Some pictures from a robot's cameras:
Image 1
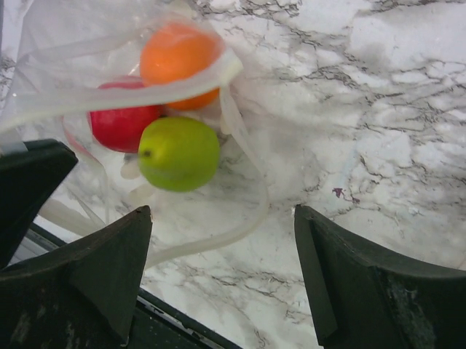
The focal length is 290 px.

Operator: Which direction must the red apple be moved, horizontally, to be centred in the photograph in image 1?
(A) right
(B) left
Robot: (A) right
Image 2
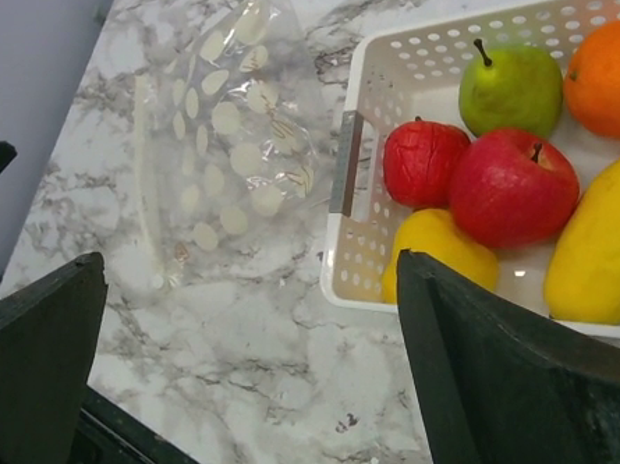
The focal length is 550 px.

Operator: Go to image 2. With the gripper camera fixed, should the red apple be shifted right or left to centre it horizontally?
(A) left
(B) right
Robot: (A) left
